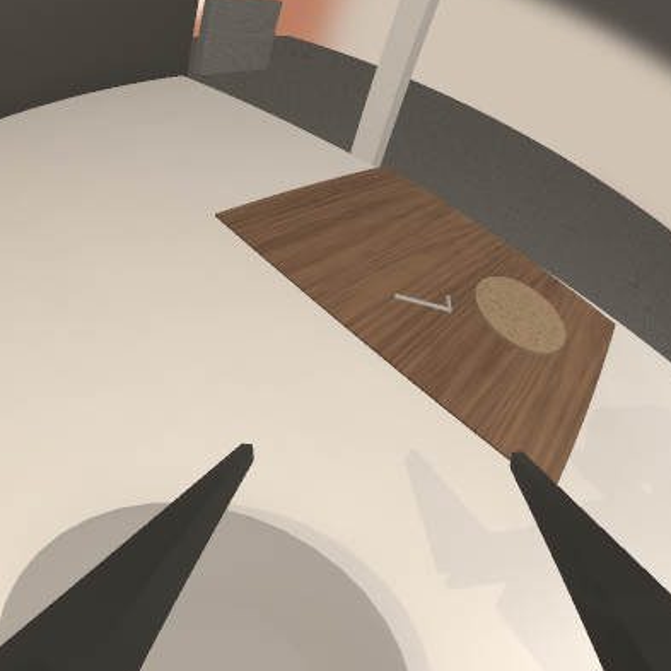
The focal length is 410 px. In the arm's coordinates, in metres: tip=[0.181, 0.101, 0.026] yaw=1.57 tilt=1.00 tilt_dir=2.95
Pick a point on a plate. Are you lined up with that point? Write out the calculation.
Plate: at (239, 630)
Going straight down, the gripper lands at: (320, 542)
Gap right in the image ≈ -0.035 m
Gap up in the image ≈ -0.054 m
Image right, in the arm's axes = (cos(yaw), sin(yaw)) = (cos(1.57), sin(1.57)) = (0.001, 1.000)
Image up, in the arm's axes = (-sin(yaw), cos(yaw)) = (-1.000, 0.001)
Move = gap right × image right + gap up × image up = -0.035 × (0.001, 1.000) + (-0.054) × (-1.000, 0.001) = (0.054, -0.035) m
Goal = tip + move = (0.181, 0.101) + (0.054, -0.035) = (0.235, 0.066) m
Distance to move = √(0.054² + (-0.035)²) = 0.064 m
Lined up (within 0.02 m)? 0.064 ≥ 0.02, so no
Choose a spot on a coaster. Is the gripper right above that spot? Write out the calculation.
Coaster: at (519, 316)
Going straight down, the gripper lands at: (320, 542)
Gap right in the image ≈ 0.161 m
Gap up in the image ≈ 0.216 m
Image right, in the arm's axes = (cos(yaw), sin(yaw)) = (cos(1.57), sin(1.57)) = (0.001, 1.000)
Image up, in the arm's axes = (-sin(yaw), cos(yaw)) = (-1.000, 0.001)
Move = gap right × image right + gap up × image up = 0.161 × (0.001, 1.000) + 0.216 × (-1.000, 0.001) = (-0.216, 0.161) m
Goal = tip + move = (0.181, 0.101) + (-0.216, 0.161) = (-0.035, 0.262) m
Distance to move = √((-0.216)² + 0.161²) = 0.269 m
Lined up (within 0.02 m)? 0.269 ≥ 0.02, so no
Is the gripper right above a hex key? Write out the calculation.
Hex key: at (427, 304)
Going straight down, the gripper lands at: (320, 542)
Gap right in the image ≈ 0.067 m
Gap up in the image ≈ 0.201 m
Image right, in the arm's axes = (cos(yaw), sin(yaw)) = (cos(1.57), sin(1.57)) = (0.001, 1.000)
Image up, in the arm's axes = (-sin(yaw), cos(yaw)) = (-1.000, 0.001)
Move = gap right × image right + gap up × image up = 0.067 × (0.001, 1.000) + 0.201 × (-1.000, 0.001) = (-0.201, 0.067) m
Goal = tip + move = (0.181, 0.101) + (-0.201, 0.067) = (-0.020, 0.168) m
Distance to move = √((-0.201)² + 0.067²) = 0.212 m
Lined up (within 0.02 m)? 0.212 ≥ 0.02, so no
